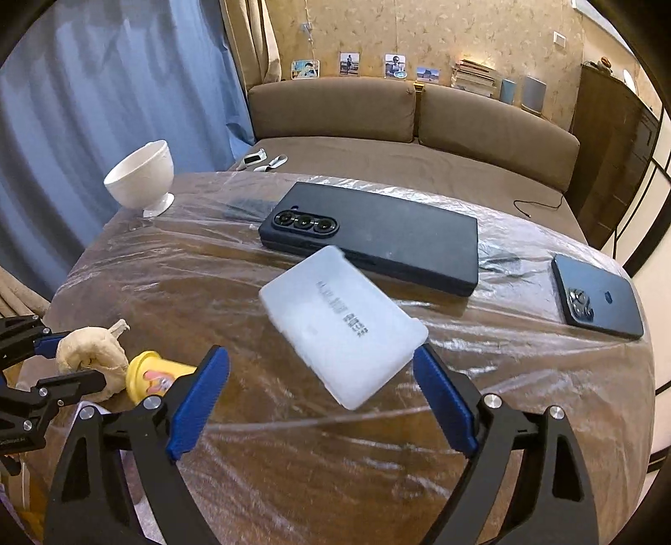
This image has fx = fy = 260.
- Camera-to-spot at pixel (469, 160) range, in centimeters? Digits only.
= 109.1
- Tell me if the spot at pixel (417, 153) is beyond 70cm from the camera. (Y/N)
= Y
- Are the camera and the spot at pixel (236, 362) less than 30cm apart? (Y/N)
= Y
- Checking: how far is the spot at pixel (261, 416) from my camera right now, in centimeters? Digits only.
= 12.6
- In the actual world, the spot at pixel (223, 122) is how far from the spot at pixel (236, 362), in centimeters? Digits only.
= 154.3
